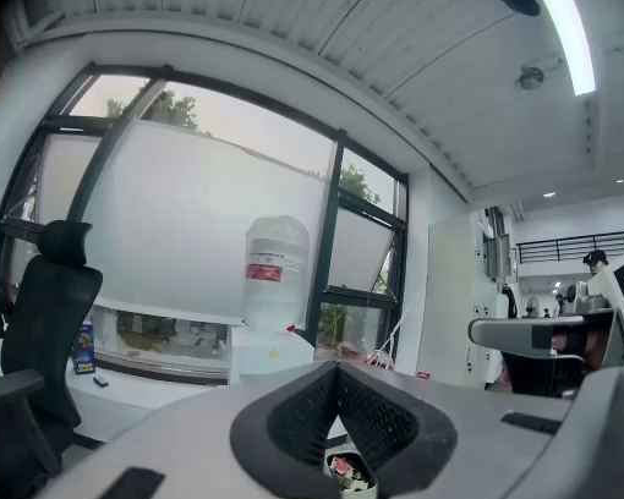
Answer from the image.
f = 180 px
[INFO] spatial distance the spot at pixel (225, 165) to the spot at pixel (490, 257) (cm): 234
[INFO] spatial distance the spot at pixel (430, 357) to the spot at pixel (414, 115) (cm): 227
[INFO] spatial distance the spot at pixel (330, 263) to the spot at pixel (362, 422) (cm): 137
[INFO] the spot at pixel (372, 175) depth (from camera) (cm): 183
[INFO] the spot at pixel (430, 357) depth estimate (cm): 114
[INFO] viewer distance to the spot at pixel (490, 257) (cm): 127
[INFO] camera depth of the spot at pixel (414, 115) (cm): 150
[INFO] viewer distance to the spot at pixel (362, 422) (cm): 6
